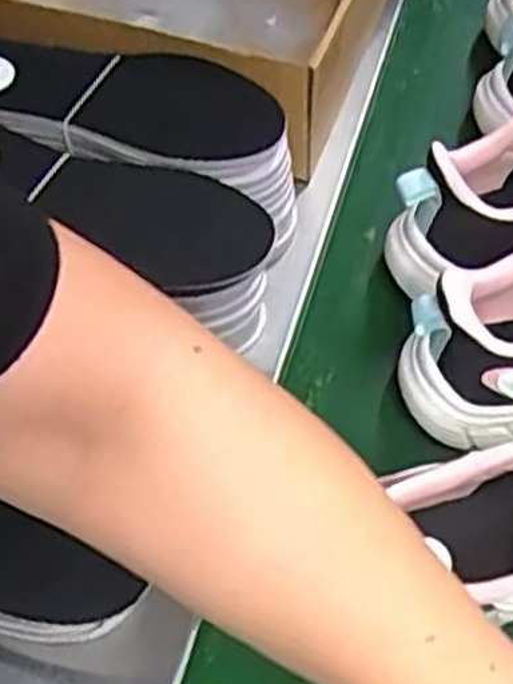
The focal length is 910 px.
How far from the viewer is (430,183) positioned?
19.30 inches

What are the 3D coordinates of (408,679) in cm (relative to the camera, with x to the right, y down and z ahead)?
(4.7, 10.3, 28.2)

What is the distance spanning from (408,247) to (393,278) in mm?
27

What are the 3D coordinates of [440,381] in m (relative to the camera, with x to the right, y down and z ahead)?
(0.100, 0.021, 0.489)

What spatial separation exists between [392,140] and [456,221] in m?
0.152

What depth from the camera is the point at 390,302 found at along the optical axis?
562 millimetres

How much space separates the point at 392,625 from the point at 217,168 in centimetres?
27.8

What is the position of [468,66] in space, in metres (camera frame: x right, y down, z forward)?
(0.159, -0.208, 0.660)

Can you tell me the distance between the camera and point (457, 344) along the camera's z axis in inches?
18.22

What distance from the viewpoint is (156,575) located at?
0.972 feet

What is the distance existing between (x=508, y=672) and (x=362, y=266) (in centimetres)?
33.8

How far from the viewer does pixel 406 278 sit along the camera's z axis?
0.542 metres

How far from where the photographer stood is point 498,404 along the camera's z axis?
482 mm

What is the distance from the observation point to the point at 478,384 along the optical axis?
47.4 centimetres

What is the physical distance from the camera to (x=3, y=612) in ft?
1.341

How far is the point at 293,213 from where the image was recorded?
0.555 meters

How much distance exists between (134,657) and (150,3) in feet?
1.450
